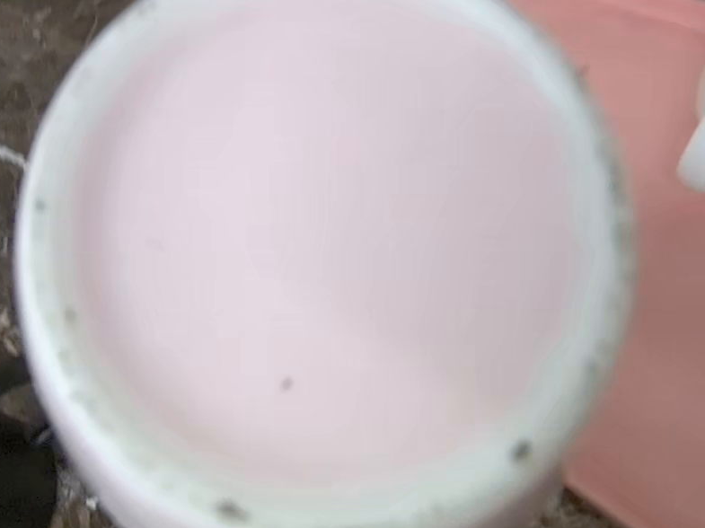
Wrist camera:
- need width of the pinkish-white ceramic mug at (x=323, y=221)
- about 2.5 in
